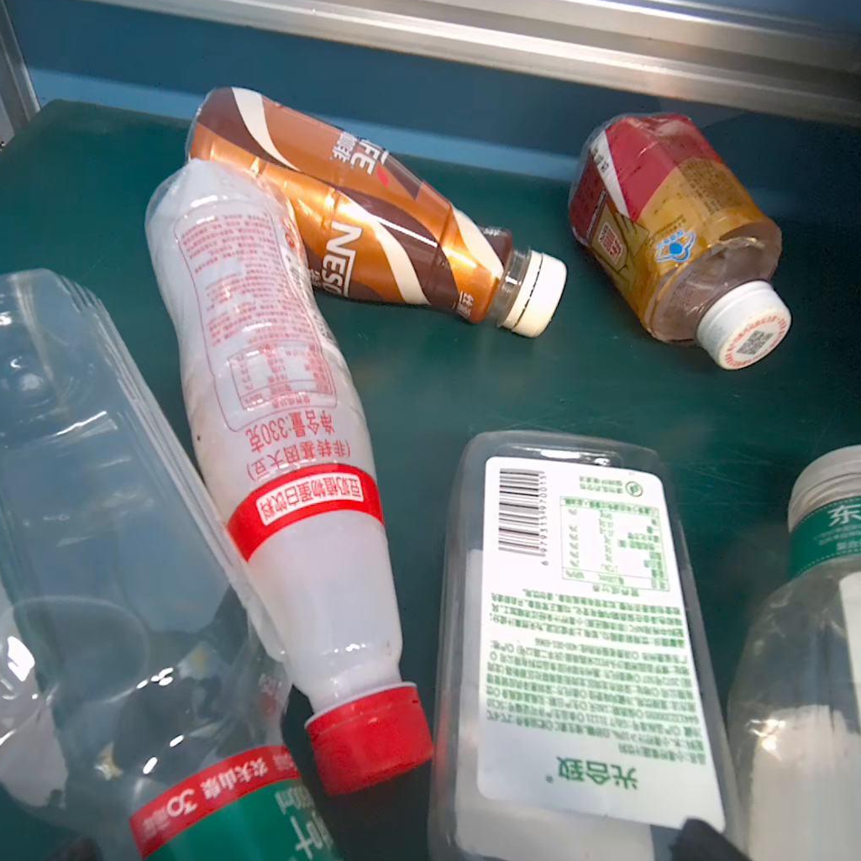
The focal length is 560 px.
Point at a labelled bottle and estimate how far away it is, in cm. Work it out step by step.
Location: (388, 242)
Endpoints: (195, 118), (534, 335)
Apparent size = √((534 - 195)² + (335 - 118)²) = 403 px
Actual size ≈ 16.2 cm
Depth = focal length · actual size / apparent size = 560 · 16.2 / 403 = 22.5 cm
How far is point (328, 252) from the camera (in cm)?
23.5
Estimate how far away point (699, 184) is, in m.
0.244
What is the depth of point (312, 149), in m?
0.225
